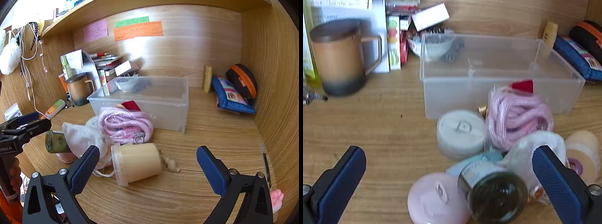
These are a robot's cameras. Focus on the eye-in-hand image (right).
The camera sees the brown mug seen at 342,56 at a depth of 272 millimetres.
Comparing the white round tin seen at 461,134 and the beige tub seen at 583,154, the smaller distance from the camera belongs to the beige tub.
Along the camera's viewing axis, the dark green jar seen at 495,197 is 110 millimetres out.
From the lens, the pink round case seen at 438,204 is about 151 millimetres away.
